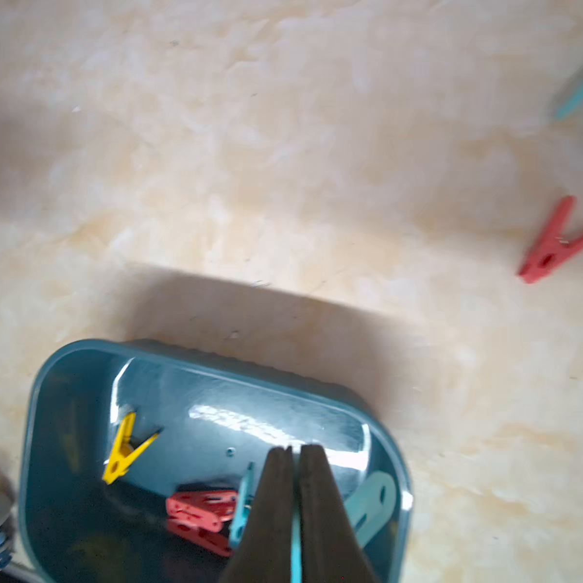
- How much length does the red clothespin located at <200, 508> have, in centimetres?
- 5.4 cm
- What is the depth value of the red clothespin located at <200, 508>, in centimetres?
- 25.0 cm
